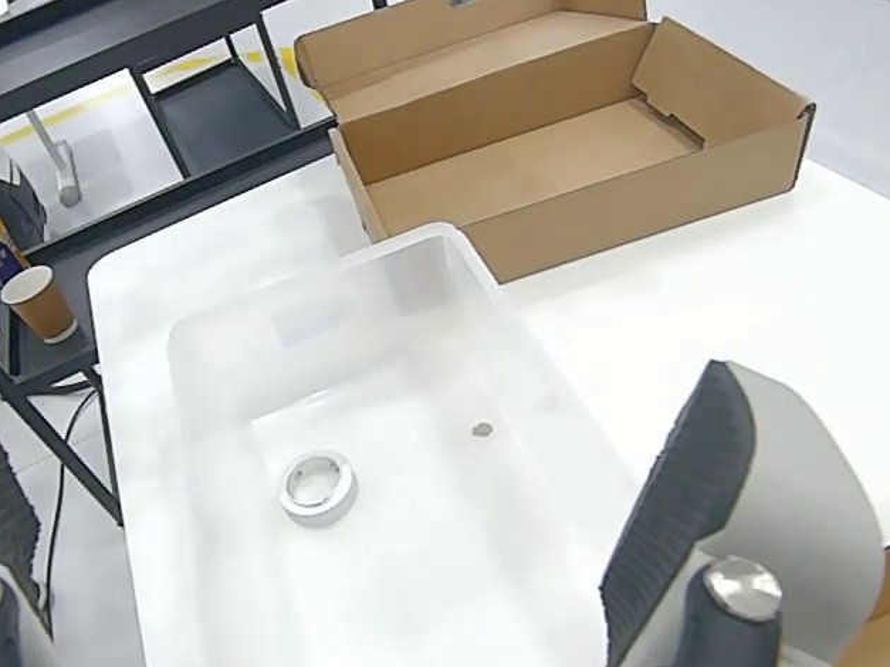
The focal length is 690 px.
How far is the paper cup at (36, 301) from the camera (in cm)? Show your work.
Physical span ≈ 12.5 cm
Opposite edges: (21, 272), (56, 341)
Apparent span = √((56 - 21)² + (341 - 272)²) = 77 px
Depth = focal length · physical span / apparent span = 690 · 12.5 / 77 = 112.0 cm
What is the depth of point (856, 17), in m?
1.706
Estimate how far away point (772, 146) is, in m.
0.477
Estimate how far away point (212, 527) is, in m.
0.353
